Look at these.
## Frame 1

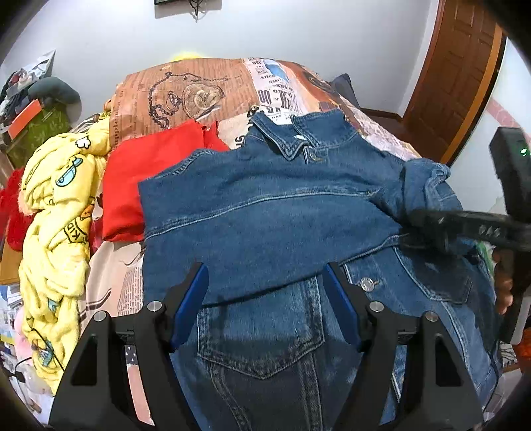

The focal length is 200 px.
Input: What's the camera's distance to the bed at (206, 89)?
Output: From the viewpoint of this photo, the bed at (206, 89) is 47.9 cm away.
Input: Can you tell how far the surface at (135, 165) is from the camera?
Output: The depth of the surface at (135, 165) is 30.5 cm.
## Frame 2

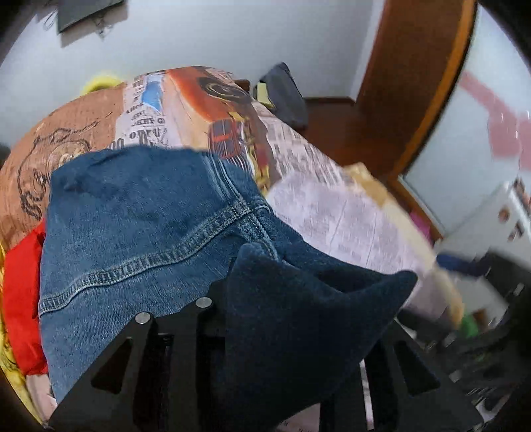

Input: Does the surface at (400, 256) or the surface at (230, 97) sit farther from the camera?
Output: Of the surface at (400, 256) and the surface at (230, 97), the camera is farther from the surface at (230, 97).
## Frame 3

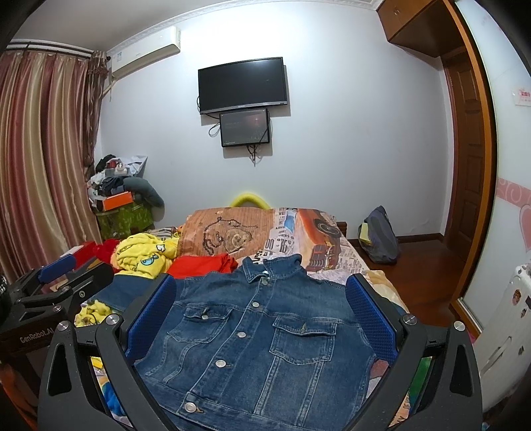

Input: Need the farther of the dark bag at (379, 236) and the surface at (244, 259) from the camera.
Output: Depth comparison of the dark bag at (379, 236) and the surface at (244, 259): the farther is the dark bag at (379, 236).
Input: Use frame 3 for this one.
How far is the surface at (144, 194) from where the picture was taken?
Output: The z-distance from the camera to the surface at (144, 194) is 165.5 cm.
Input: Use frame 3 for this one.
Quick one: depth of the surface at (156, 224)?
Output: In camera coordinates, the surface at (156, 224) has a depth of 195.4 cm.
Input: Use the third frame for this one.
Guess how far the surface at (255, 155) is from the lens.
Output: The surface at (255, 155) sits 163.0 cm from the camera.
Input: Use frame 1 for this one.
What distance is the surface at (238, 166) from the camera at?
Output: From the lens, the surface at (238, 166) is about 26.1 cm away.
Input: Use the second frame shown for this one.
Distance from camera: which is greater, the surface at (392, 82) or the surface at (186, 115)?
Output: Comparing the surface at (392, 82) with the surface at (186, 115), the object at greater depth is the surface at (392, 82).
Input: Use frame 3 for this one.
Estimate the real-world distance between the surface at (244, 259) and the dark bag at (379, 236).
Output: The estimated distance from the dark bag at (379, 236) to the surface at (244, 259) is 132.0 cm.
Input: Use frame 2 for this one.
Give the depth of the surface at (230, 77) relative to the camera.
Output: The range from the camera to the surface at (230, 77) is 51.7 cm.
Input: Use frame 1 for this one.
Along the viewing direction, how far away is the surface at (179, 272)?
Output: The range from the camera to the surface at (179, 272) is 19.3 cm.
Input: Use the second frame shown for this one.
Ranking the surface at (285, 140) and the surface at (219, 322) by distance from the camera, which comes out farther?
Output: From the camera's viewpoint, the farther of the surface at (285, 140) and the surface at (219, 322) is the surface at (285, 140).
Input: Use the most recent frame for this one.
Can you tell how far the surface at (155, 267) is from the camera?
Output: Looking through the camera, the surface at (155, 267) is about 65.6 cm away.
